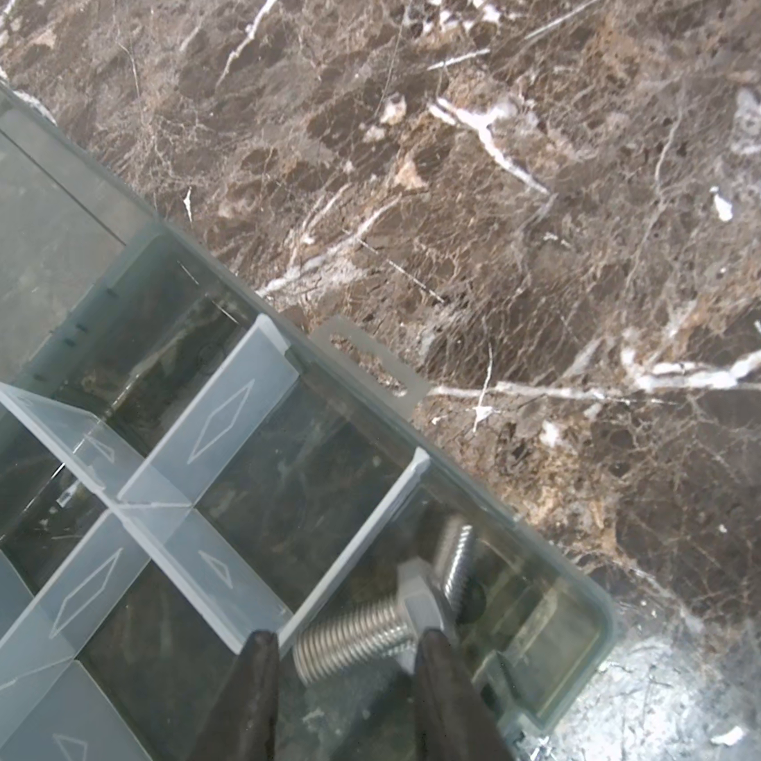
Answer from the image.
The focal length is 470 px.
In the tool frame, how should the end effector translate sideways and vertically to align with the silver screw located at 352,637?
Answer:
It's 3 mm right and 53 mm down in the gripper's frame.
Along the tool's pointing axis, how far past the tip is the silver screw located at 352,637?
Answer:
Still 46 mm.
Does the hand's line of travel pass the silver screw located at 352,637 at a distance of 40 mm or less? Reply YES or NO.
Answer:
NO
